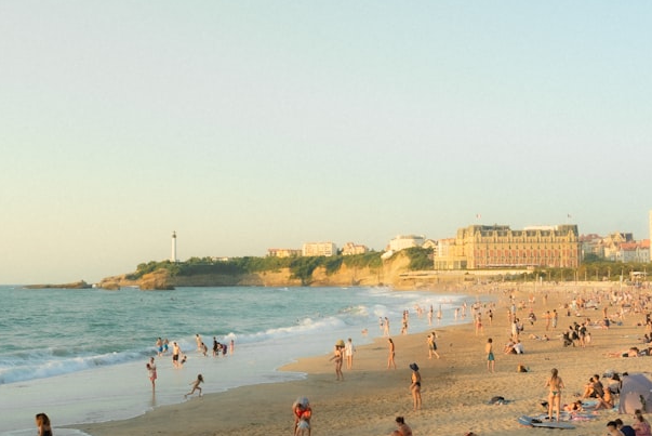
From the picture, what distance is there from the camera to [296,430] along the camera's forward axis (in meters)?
13.3

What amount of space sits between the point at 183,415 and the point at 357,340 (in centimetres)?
2281

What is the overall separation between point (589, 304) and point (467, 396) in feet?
139

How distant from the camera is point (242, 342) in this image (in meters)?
39.2

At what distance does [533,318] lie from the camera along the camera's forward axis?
42676 millimetres

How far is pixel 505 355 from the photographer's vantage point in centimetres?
2710

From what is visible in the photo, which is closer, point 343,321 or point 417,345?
point 417,345

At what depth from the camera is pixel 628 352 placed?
24.7 meters

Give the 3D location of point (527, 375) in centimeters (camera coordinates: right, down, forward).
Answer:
(609, 480, 2126)

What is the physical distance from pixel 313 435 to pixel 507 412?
4.29 meters

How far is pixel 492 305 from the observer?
224 feet

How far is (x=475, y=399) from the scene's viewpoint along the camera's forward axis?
57.4 feet

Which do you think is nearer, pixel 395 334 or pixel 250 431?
pixel 250 431

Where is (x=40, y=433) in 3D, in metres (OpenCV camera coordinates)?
(-4.57, 3.45, 11.05)

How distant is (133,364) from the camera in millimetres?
29178

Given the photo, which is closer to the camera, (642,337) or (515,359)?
(515,359)

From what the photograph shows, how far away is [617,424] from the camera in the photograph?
36.4ft

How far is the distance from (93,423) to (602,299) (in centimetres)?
5599

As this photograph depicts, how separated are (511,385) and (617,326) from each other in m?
21.5

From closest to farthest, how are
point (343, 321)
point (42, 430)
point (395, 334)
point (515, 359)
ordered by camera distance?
point (42, 430), point (515, 359), point (395, 334), point (343, 321)

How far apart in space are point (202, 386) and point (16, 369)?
911 centimetres

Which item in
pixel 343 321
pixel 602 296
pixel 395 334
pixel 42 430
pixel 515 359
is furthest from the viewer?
pixel 602 296

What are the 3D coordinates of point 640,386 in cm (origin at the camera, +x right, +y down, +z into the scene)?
(643, 346, 1438)
